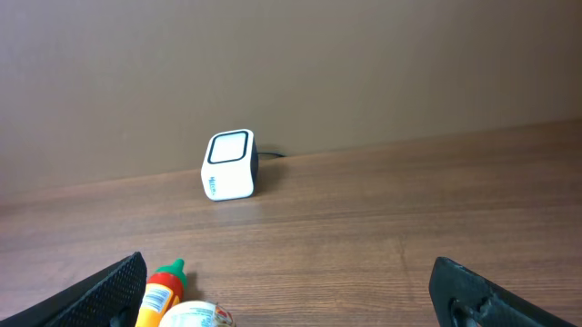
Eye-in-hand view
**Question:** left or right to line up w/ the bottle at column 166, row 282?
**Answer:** left

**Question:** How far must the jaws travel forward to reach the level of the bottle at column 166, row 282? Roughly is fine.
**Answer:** 16 cm along the approach axis.

